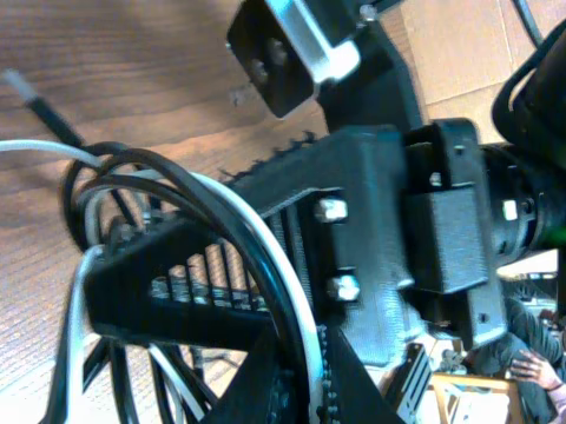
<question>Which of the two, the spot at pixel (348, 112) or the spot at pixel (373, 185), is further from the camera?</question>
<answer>spot at pixel (348, 112)</answer>
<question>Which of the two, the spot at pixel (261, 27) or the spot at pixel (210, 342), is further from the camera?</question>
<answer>spot at pixel (261, 27)</answer>
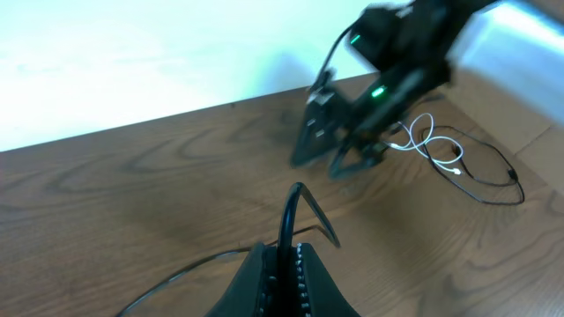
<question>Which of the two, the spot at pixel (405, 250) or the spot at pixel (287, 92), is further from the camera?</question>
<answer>spot at pixel (287, 92)</answer>
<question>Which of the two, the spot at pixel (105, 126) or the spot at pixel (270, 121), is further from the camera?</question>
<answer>spot at pixel (270, 121)</answer>
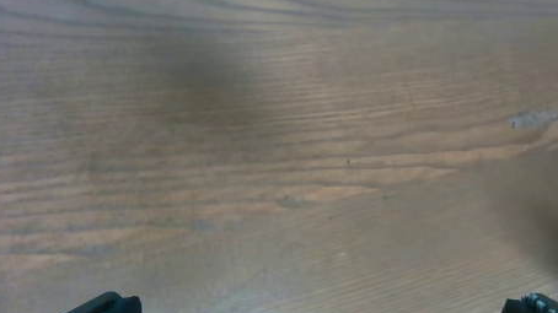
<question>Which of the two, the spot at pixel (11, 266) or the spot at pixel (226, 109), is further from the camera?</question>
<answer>spot at pixel (226, 109)</answer>
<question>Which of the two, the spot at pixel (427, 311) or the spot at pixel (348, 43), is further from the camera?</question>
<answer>spot at pixel (348, 43)</answer>
